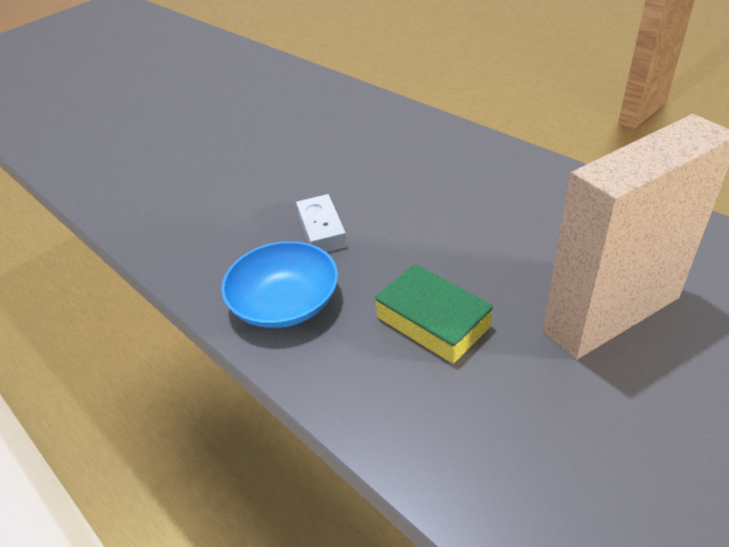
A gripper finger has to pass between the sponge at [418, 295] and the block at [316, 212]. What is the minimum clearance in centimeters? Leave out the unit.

10

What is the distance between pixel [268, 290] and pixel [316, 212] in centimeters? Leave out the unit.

13

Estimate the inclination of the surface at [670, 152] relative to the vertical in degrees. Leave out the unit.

90

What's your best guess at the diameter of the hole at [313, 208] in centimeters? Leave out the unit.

2

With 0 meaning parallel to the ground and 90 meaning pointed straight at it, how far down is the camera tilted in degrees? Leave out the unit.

43

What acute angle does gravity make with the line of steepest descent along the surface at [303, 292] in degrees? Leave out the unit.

90

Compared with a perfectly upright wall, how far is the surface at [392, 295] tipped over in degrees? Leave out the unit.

90

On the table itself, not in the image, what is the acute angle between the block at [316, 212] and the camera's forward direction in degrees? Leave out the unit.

13

